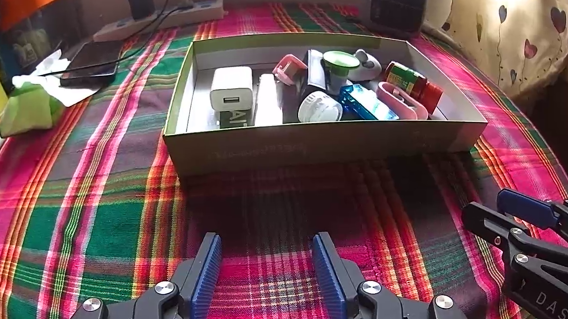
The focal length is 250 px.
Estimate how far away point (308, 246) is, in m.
0.13
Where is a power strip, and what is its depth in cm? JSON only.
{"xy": [212, 10], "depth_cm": 36.4}
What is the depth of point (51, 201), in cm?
14.3
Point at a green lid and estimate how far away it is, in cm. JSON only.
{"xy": [339, 61], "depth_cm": 19.2}
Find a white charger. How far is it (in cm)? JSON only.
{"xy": [230, 93], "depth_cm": 18.2}
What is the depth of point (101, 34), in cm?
34.4
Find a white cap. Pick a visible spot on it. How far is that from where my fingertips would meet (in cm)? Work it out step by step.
Where the fingertips would meet: at (264, 240), depth ≈ 13.1 cm
White cap: at (317, 107), depth ≈ 15.9 cm
Ahead = object depth - fingertip depth = 15.9 - 13.1 = 2.8 cm
Right of the fingertips ≈ 3.4 cm
Down from the fingertips ≈ -7.8 cm
Distance = sqrt(ahead^2 + right^2 + down^2) = sqrt(2.8^2 + 3.4^2 + (-7.8)^2) = 9.0 cm
